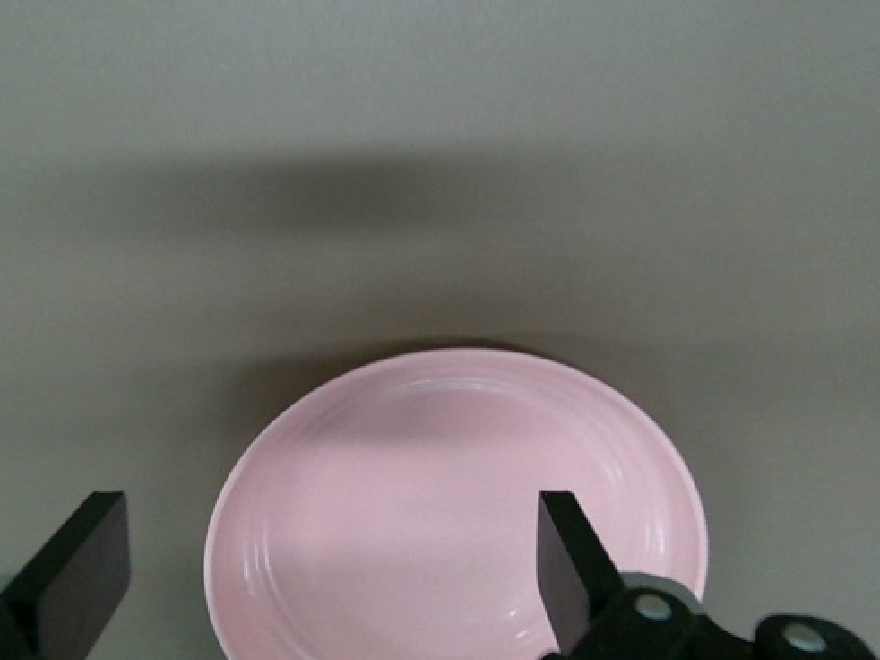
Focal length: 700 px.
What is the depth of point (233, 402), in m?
0.277
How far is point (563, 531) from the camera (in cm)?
12.9
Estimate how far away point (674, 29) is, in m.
0.242
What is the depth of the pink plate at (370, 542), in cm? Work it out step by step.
Real size ≈ 18.5 cm
Opposite edges: (215, 508), (701, 508)
Size in the image = 701 − 215 = 486 px
Distance = focal length × real size / size in the image = 700 × 18.5 / 486 = 26.6 cm
